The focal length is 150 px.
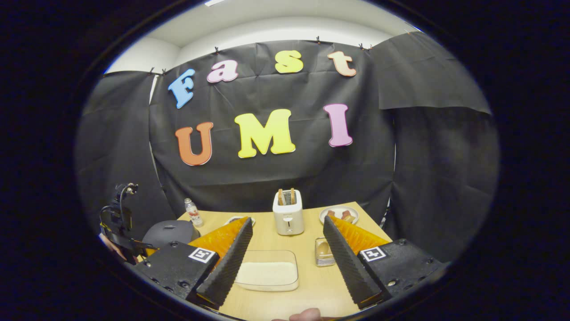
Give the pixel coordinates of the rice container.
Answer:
[267,274]

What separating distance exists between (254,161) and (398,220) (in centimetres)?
119.4

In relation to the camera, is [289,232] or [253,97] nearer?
[289,232]

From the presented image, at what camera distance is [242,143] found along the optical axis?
34.80 inches

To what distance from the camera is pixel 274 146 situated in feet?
2.955

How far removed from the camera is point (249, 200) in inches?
36.20

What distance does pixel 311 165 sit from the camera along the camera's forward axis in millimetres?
909

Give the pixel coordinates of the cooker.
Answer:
[171, 232]

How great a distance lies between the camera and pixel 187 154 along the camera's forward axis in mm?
827

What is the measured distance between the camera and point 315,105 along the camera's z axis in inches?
34.42

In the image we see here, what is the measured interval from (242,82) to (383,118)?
106.3cm

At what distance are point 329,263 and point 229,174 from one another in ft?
2.644

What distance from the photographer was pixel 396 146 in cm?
84.5

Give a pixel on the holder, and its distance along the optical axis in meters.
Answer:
(323, 253), 0.377 meters

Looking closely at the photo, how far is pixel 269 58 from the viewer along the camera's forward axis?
78.6 cm

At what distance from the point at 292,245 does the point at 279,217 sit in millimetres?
150

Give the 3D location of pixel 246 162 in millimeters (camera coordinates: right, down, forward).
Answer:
(-255, -8, 897)

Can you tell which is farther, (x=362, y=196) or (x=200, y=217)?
(x=362, y=196)

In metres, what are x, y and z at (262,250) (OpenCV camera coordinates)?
(-0.097, 0.408, 0.481)

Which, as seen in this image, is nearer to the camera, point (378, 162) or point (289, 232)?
point (289, 232)
